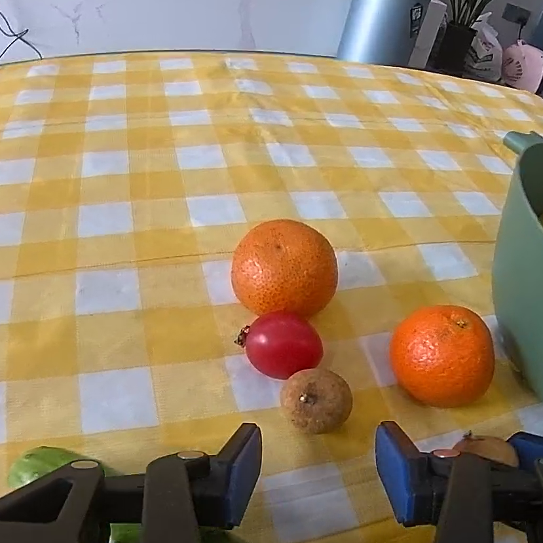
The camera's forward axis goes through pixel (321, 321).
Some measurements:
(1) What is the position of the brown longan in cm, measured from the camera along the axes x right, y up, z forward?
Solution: (0.0, -3.0, 17.8)
